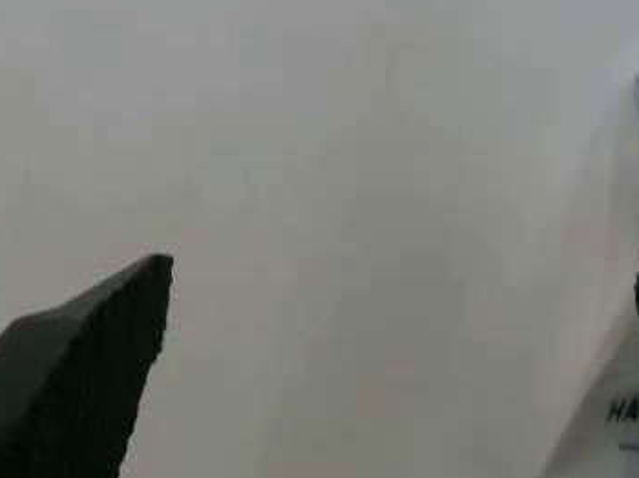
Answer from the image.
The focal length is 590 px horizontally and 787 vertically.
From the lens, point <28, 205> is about 48.2 centimeters away.
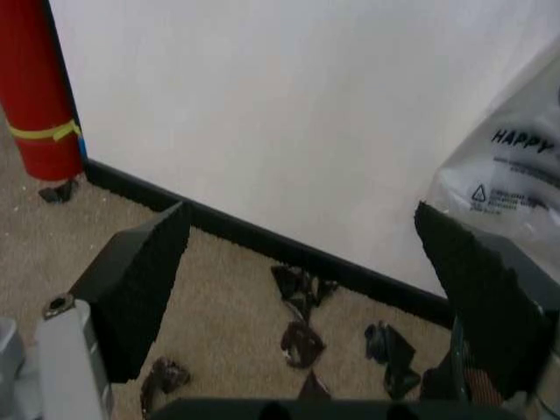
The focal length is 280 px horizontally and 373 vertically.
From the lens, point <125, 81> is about 47.6 centimeters away.
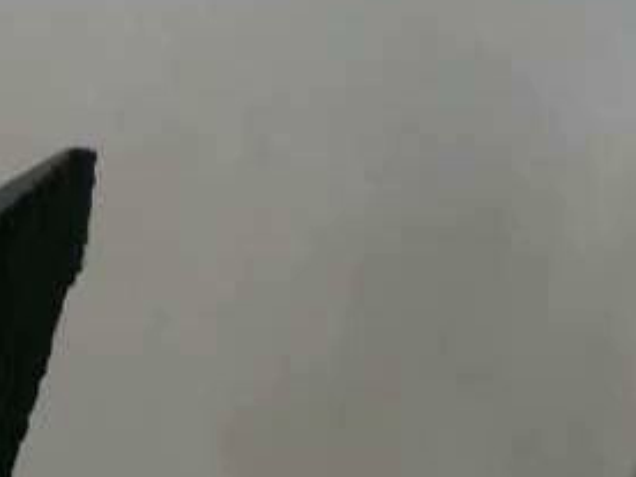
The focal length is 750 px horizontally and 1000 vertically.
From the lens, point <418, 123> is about 45.4 centimeters away.
